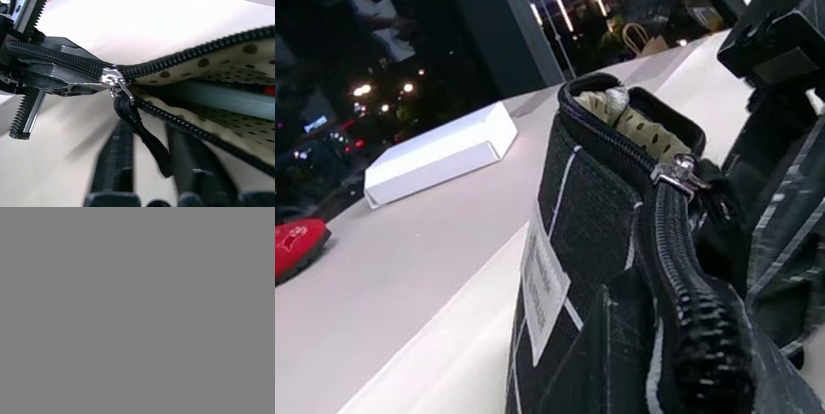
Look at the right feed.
distance the surface at (362, 217) and the surface at (438, 184)
Options: 6.5 cm | 9.6 cm
9.6 cm
How far does the camera sit from the surface at (487, 119)?
Options: 35.2 cm | 106.8 cm | 186.0 cm | 61.3 cm
61.3 cm
How far do you reckon the surface at (487, 119) is from the surface at (456, 325)?
Options: 77.8 cm | 50.8 cm | 119.1 cm | 33.2 cm
33.2 cm
From the camera's point of view, is the surface at (336, 288) more than 60 cm away?
Options: No | Yes
No
Could you estimate how far the surface at (613, 96) is from the camera?
Options: 23.8 cm | 15.5 cm
15.5 cm
Between the surface at (336, 288) and the surface at (597, 131), how far is it?
Options: 39.7 cm | 133.7 cm | 72.8 cm
39.7 cm
Is the surface at (438, 184) out past 100 cm from the camera?
Options: No | Yes
No
is the surface at (597, 131) further away than 20 cm from cam
Options: Yes | No
No
